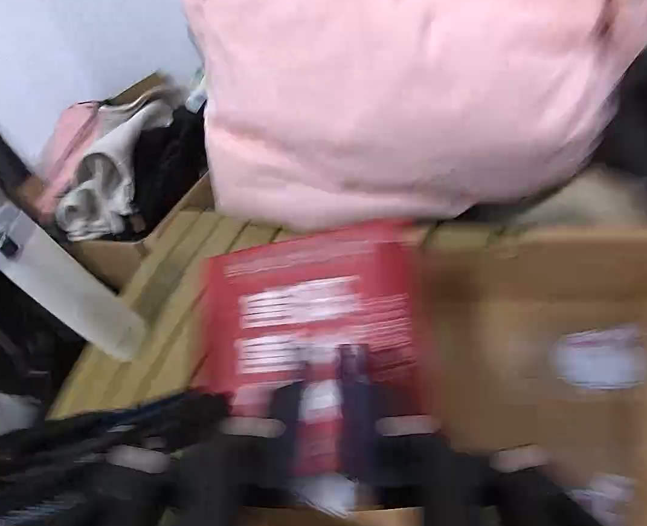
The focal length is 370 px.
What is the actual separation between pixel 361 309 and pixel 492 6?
223 mm

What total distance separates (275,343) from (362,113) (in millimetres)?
161

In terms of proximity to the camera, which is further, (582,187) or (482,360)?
(582,187)

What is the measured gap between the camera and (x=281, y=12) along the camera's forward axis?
23.9cm

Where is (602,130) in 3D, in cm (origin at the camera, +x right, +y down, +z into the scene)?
(22.0, -10.4, 21.8)

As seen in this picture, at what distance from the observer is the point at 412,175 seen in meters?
0.25

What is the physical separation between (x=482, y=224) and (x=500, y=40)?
0.16 metres

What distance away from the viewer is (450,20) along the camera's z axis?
0.20m

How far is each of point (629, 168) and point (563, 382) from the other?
0.600 ft

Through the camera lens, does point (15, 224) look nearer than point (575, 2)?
No

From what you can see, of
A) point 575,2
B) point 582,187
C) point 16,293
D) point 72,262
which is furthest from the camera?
point 16,293

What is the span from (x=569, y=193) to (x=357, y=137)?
7.22 inches

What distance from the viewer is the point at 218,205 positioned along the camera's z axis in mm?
420

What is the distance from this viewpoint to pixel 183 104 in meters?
0.60

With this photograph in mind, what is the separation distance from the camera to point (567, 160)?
0.716ft

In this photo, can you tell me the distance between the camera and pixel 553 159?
0.708 feet

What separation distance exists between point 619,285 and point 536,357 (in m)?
0.08

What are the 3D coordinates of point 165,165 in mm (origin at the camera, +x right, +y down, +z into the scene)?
(-261, -159, 559)

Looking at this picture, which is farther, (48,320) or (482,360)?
(48,320)

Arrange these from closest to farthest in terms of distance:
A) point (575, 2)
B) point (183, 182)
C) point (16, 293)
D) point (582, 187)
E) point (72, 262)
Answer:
point (575, 2), point (582, 187), point (72, 262), point (183, 182), point (16, 293)

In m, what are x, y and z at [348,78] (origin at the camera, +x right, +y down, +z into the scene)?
(0.017, -0.126, 0.232)

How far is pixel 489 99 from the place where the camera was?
0.20 meters

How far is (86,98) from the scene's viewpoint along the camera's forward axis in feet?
4.14
